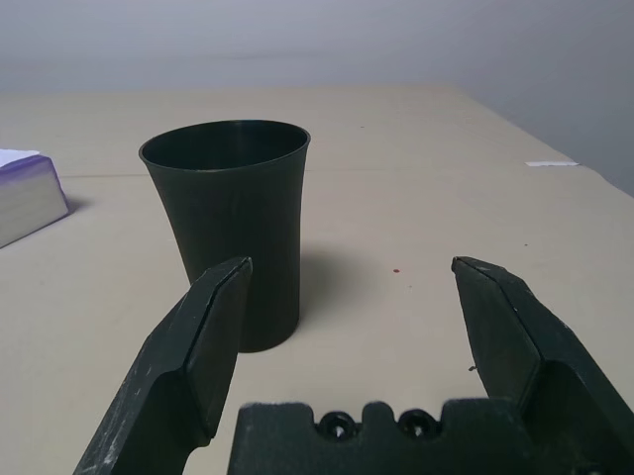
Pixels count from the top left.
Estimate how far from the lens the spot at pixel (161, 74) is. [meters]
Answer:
That's 0.927m.
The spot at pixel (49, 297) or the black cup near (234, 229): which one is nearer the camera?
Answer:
That's the black cup near (234, 229).
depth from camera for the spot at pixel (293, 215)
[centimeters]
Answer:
19.6cm or so.
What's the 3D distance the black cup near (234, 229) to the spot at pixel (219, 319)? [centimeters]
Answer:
8.5cm
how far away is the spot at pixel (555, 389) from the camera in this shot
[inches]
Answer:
Looks like 3.0in.
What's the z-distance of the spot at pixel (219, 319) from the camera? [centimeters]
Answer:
Approximately 9.5cm.
